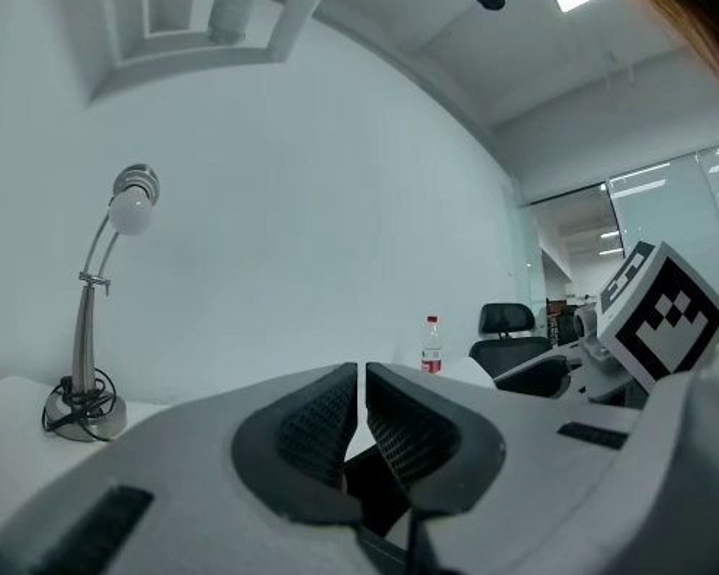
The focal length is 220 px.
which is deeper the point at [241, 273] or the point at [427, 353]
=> The point at [427, 353]
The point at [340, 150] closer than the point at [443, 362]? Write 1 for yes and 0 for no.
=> 1
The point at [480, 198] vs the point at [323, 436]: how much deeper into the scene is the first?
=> ~1258 mm
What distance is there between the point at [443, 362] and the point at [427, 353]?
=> ~318 mm
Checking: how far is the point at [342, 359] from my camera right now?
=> ~654 mm
